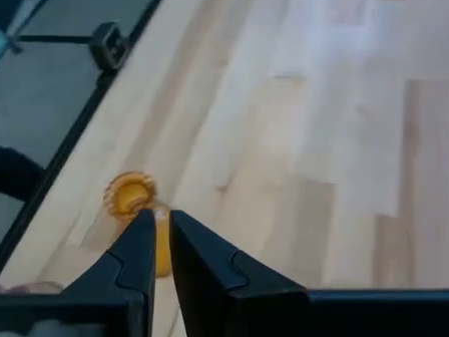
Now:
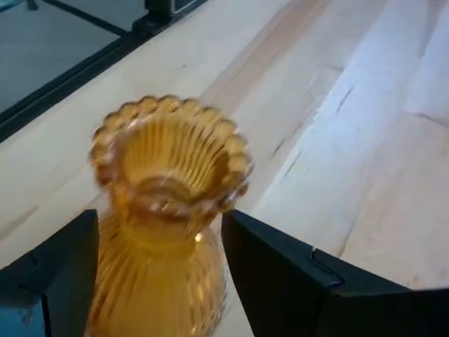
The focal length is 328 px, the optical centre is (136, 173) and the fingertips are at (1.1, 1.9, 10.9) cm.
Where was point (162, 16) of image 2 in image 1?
[111, 71]
